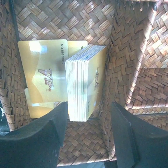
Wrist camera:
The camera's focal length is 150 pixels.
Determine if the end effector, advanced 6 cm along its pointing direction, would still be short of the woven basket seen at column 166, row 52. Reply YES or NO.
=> YES
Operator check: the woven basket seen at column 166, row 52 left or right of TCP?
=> right
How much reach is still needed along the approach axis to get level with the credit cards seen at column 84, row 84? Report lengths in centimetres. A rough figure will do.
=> 2 cm
